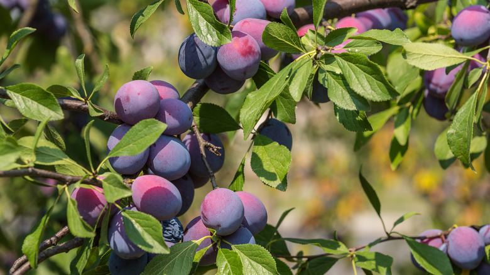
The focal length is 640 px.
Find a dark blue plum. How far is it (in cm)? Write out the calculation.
Location: (122, 238)
Endpoints: (115, 214), (128, 258)
Span in pixels = √((128 − 115)² + (258 − 214)²) = 46 px
Real span ≈ 3.6 cm
Depth = focal length × real span / span in pixels = 640 × 3.6 / 46 = 50.1 cm
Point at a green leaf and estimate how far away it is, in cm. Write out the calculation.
Location: (463, 131)
Endpoints: (459, 159), (473, 93)
Span in pixels = √((473 − 459)² + (159 − 93)²) = 67 px
Real span ≈ 6.3 cm
Depth = focal length × real span / span in pixels = 640 × 6.3 / 67 = 60.2 cm
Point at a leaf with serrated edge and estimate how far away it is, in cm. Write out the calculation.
Location: (432, 55)
Endpoints: (405, 53), (467, 58)
Span in pixels = √((467 − 405)² + (58 − 53)²) = 62 px
Real span ≈ 5.8 cm
Depth = focal length × real span / span in pixels = 640 × 5.8 / 62 = 59.9 cm
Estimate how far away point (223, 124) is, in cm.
60.9
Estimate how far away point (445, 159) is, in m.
0.752
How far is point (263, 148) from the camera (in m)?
0.569
